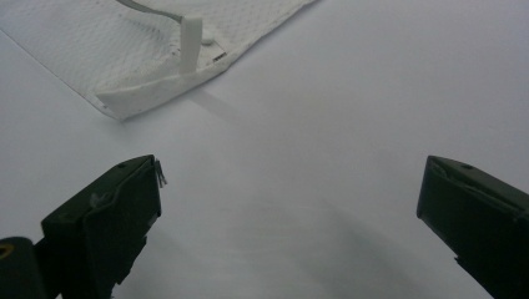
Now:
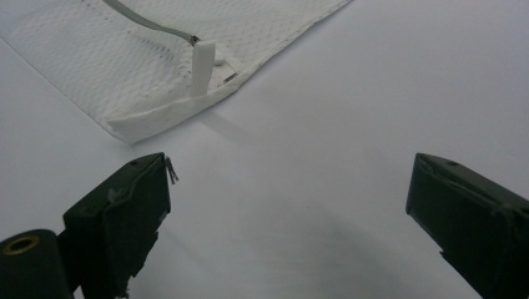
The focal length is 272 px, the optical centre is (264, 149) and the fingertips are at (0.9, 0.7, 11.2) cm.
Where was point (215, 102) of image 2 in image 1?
[204, 80]
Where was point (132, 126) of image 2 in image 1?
[122, 101]
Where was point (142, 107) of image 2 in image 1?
[132, 82]
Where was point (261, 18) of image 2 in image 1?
[250, 0]
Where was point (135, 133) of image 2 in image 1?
[125, 109]
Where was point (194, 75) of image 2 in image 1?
[182, 52]
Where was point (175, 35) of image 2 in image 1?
[165, 16]
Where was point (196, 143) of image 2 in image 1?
[186, 121]
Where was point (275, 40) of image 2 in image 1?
[265, 21]
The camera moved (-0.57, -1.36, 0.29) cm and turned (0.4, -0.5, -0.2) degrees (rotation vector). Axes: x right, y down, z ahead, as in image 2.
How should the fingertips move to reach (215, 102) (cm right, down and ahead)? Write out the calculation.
Same point in image 1: (204, 80)
Lens distortion: small
Corrected for the turn = (204, 80) rotated by (-0.4, 0.5, 0.2) degrees = (207, 82)
Parallax in y = 82 - 102 = -20 px
Pixels from centre = 82 - 149 = -67 px
Depth = (focal length × move down - pixels from centre × move ahead) / parallax = (272 × (-1.36) - (-67) × 0.29) / (-20) = (-369.92 - (-19.43)) / (-20) = -350.49 / (-20) = 17.5 cm
Right of the camera = (x - centre x) × depth / focal length = (215 - 264) × 17.5 / 272 = -3.2 cm
Down from the camera = (y - centre y) × depth / focal length = (102 - 149) × 17.5 / 272 = -3.0 cm
Offset = (right, down, depth) - fingertips = (-3.2, -3.0, 17.5) - (0.9, 0.7, 11.2) = (-4.1, -3.7, 6.3) cm
Would the fingertips close on that exact spot? no
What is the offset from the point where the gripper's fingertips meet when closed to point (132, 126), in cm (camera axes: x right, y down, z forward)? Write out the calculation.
Same point in image 1: (122, 101)
Lens distortion: small
Corrected for the turn = (122, 101) rotated by (-0.4, 0.5, 0.2) degrees = (125, 103)
Parallax in y = 103 - 126 = -23 px
Pixels from centre = 103 - 149 = -46 px
Depth = (focal length × move down - pixels from centre × move ahead) / parallax = (272 × (-1.36) - (-46) × 0.29) / (-23) = (-369.92 - (-13.34)) / (-23) = -356.58 / (-23) = 15.5 cm
Right of the camera = (x - centre x) × depth / focal length = (132 - 264) × 15.5 / 272 = -7.5 cm
Down from the camera = (y - centre y) × depth / focal length = (126 - 149) × 15.5 / 272 = -1.3 cm
Offset = (right, down, depth) - fingertips = (-7.5, -1.3, 15.5) - (0.9, 0.7, 11.2) = (-8.4, -2.0, 4.3) cm
Would the fingertips close on that exact spot? no
